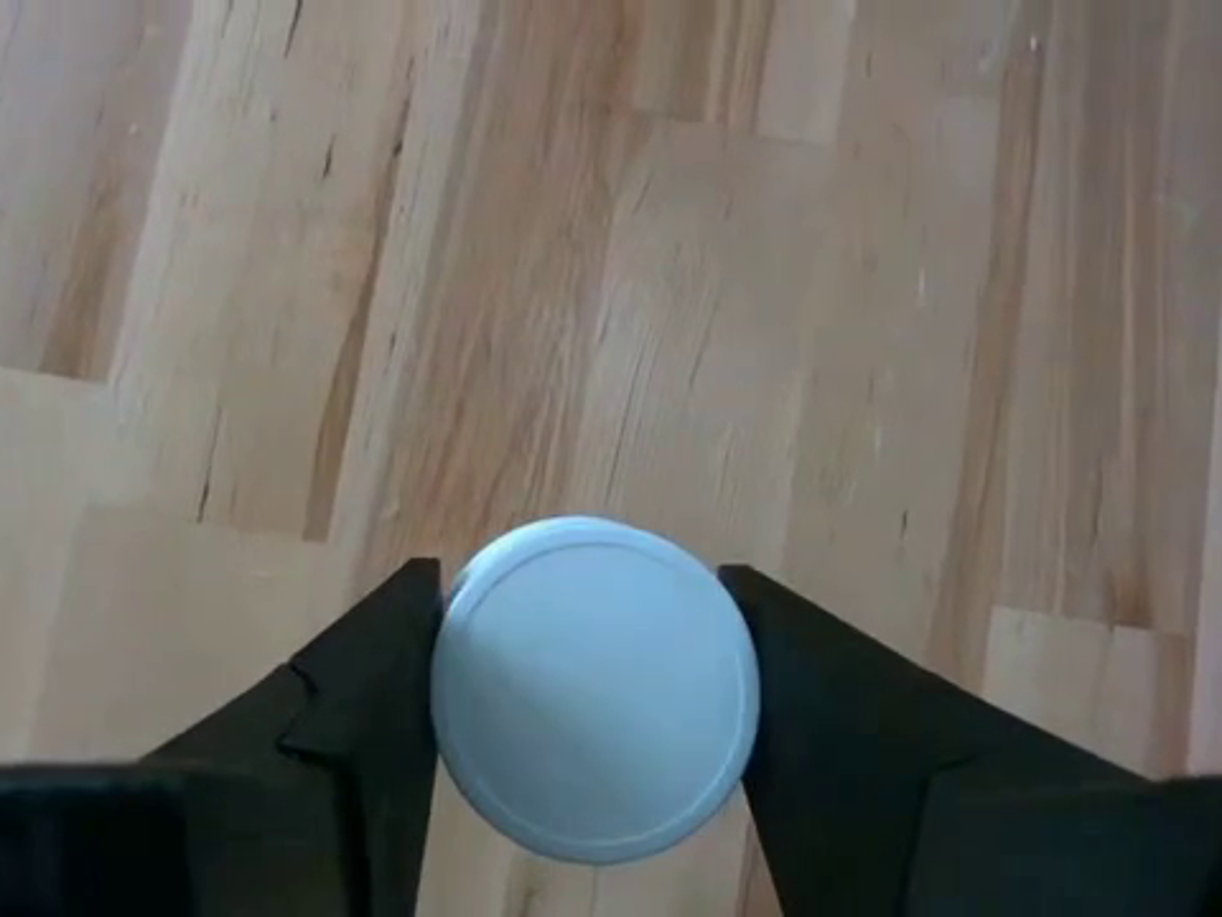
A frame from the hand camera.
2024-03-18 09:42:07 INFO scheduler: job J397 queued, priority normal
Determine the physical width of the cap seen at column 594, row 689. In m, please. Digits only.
0.035
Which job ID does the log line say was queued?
J397
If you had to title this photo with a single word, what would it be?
Grasped
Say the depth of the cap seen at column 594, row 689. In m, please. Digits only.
0.087
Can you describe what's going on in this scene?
Two dark gripper fingers are holding a round, pale bluish-white object, seen from above. Below it is a wooden surface made of light and mid-brown strips with visible grain and darker streaks.
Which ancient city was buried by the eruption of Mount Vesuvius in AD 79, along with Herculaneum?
Pompeii
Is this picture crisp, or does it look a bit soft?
It looks a bit soft, with fine details slightly blurred.
